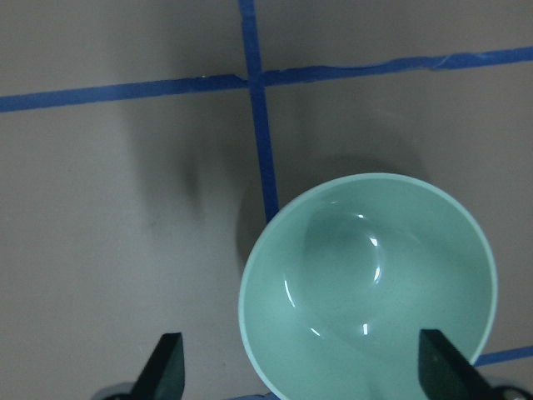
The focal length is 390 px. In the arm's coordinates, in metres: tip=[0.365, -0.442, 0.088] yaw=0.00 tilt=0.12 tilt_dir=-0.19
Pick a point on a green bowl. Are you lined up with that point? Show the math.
Green bowl: pixel (372, 258)
Where the gripper would land: (273, 274)
Offset right in the picture: about 0.067 m
Offset up in the picture: about 0.005 m
Picture right, in the arm's axes = (cos(yaw), sin(yaw)) = (cos(0.00), sin(0.00)) = (1.000, 0.000)
Picture up, in the arm's axes = (-sin(yaw), cos(yaw)) = (0.000, 1.000)
Move = offset right * picture right + offset up * picture up = 0.067 * (1.000, 0.000) + 0.005 * (0.000, 1.000) = (0.067, 0.005) m
Goal = tip + move = (0.365, -0.442) + (0.067, 0.005) = (0.432, -0.437) m
Length of the move = sqrt(0.067^2 + 0.005^2) = 0.067 m
Lined up (within 0.02 m)? 0.067 >= 0.02, so no
